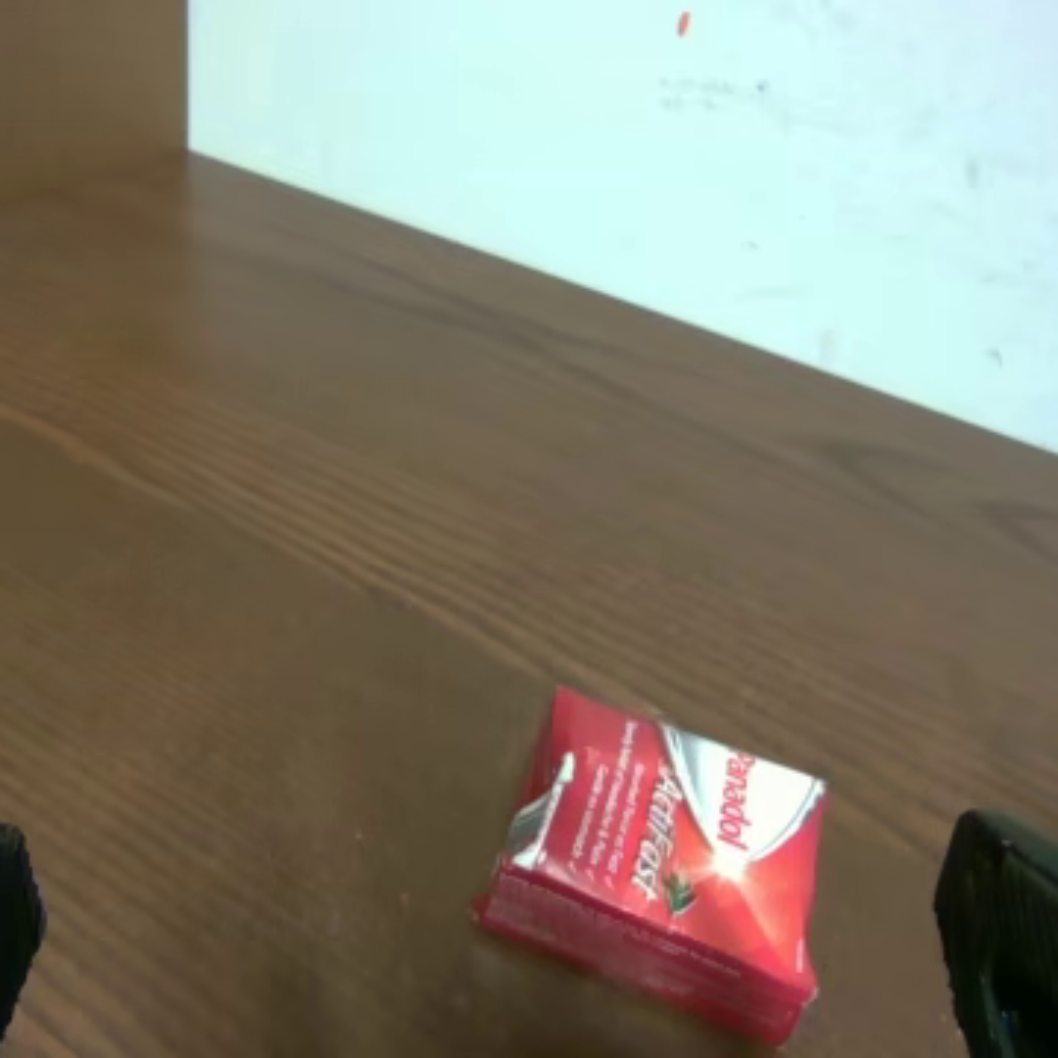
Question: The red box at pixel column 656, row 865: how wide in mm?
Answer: 78 millimeters.

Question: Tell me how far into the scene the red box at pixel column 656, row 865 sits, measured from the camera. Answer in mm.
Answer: 248 millimeters.

